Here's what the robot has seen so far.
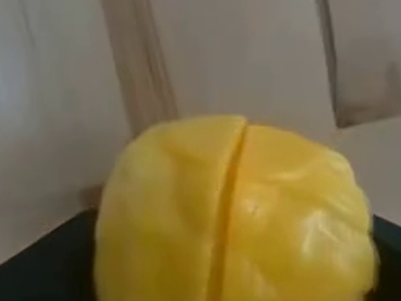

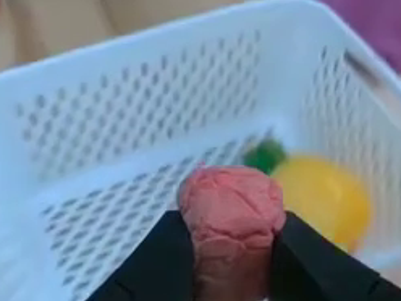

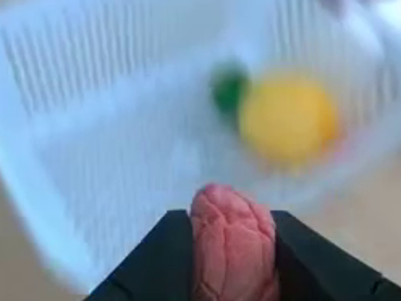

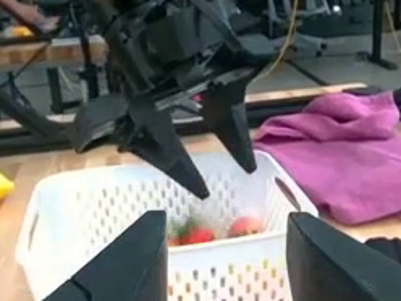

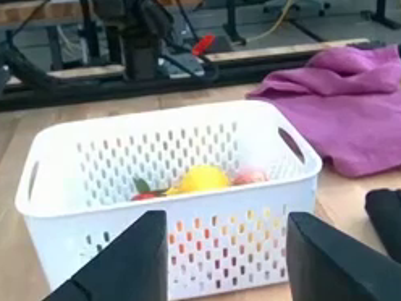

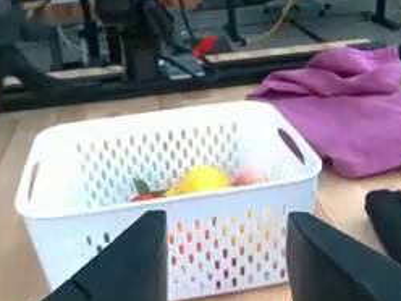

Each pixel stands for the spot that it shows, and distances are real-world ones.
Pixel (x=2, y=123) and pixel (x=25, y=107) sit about 0.06 m from each other.
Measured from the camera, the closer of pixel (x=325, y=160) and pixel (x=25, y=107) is pixel (x=325, y=160).
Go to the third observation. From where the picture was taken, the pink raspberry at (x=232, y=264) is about 0.09 m away.
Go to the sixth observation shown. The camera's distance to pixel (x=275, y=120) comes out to 0.43 m.
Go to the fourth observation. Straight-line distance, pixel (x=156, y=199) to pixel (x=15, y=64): 1.45 m.
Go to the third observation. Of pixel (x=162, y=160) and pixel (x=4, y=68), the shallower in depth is pixel (x=4, y=68).
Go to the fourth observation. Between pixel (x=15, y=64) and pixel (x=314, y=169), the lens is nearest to pixel (x=314, y=169).
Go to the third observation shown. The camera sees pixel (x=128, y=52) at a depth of 0.31 m.
